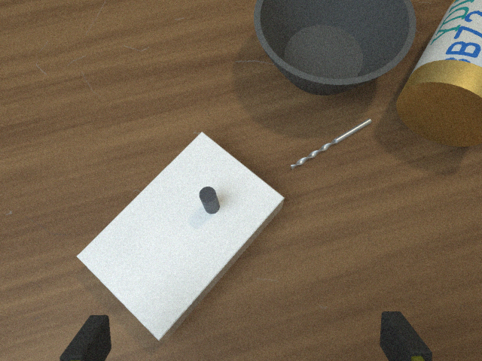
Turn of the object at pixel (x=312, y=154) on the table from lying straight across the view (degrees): 32
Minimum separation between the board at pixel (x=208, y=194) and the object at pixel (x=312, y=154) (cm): 2.1
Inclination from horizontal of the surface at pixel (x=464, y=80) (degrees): 8
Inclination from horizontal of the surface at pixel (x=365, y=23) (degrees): 63
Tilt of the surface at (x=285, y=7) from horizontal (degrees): 64
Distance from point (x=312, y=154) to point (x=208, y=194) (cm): 7.5
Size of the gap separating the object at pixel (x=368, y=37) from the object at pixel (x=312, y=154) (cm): 2.0
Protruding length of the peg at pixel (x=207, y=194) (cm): 2.0
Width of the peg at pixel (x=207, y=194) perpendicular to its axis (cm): 0.8
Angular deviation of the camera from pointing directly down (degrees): 20
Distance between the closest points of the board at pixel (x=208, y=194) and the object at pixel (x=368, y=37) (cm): 5.2
